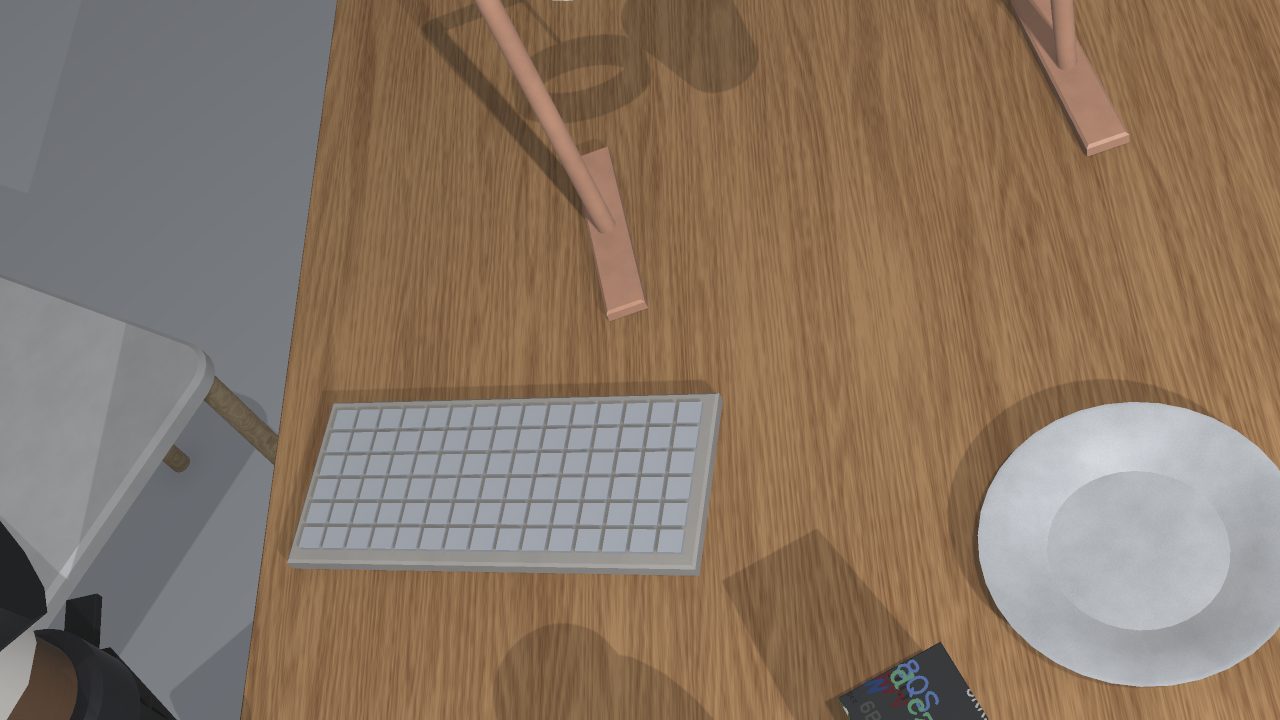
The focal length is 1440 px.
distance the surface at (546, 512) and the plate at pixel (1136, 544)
About 14.7 inches
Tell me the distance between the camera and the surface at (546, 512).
About 38.0 inches
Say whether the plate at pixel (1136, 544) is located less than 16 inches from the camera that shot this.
No
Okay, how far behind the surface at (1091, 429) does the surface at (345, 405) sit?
About 7.5 inches
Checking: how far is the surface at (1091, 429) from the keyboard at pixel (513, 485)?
About 15.0 inches
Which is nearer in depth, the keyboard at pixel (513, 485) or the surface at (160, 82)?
The keyboard at pixel (513, 485)
